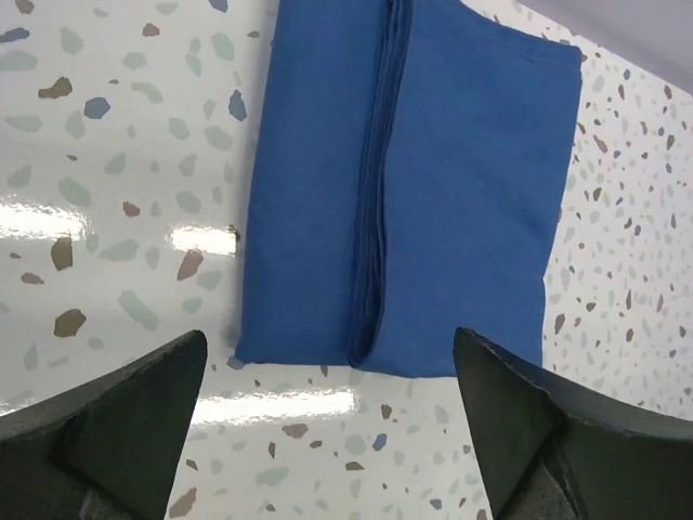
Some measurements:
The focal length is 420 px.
Along the gripper's pointing direction, the cloth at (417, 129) lies ahead of the fingertips by 22 cm.
The lateral move that lines the hand up with the cloth is 6 cm right.
